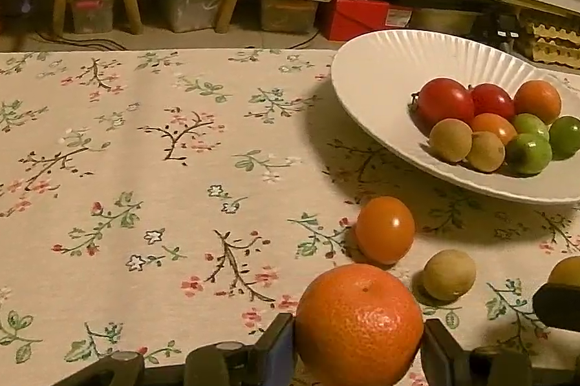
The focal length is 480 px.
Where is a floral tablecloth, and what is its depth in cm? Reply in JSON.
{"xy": [83, 163], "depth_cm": 24.6}
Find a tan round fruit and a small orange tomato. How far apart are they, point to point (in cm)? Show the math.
Tan round fruit: at (449, 275), depth: about 22.4 cm
Small orange tomato: at (385, 227), depth: about 23.4 cm
Gap across the image: about 3.7 cm
Depth gap = 23.4 - 22.4 = 1.0 cm
Total distance = sqrt(gap across the image^2 + depth gap^2) = sqrt(3.7^2 + 1.0^2) = 3.8 cm
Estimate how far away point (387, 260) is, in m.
0.237
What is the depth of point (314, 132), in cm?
30.9
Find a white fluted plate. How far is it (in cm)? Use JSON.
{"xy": [374, 60], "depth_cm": 34.1}
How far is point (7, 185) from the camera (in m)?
0.222
